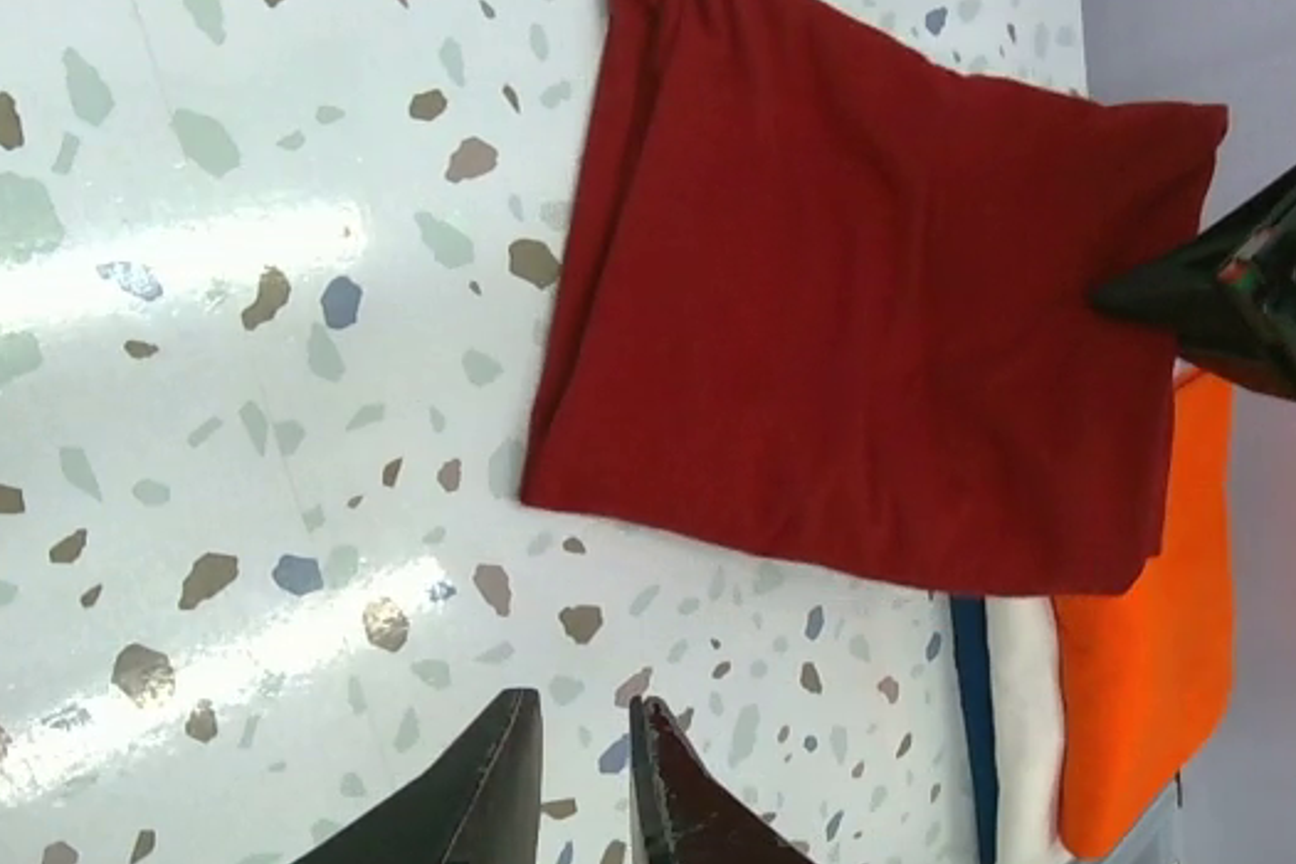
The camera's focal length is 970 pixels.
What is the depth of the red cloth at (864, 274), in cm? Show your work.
Physical span ≈ 20.4 cm
Edge pixels: (574, 222), (1097, 316)
Apparent span = √((1097 − 574)² + (316 − 222)²) = 531 px
Depth = focal length × physical span ÷ apparent span = 970 × 20.4 ÷ 531 = 37.3 cm
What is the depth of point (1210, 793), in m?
0.71
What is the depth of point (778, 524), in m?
0.40
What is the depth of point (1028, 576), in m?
0.39
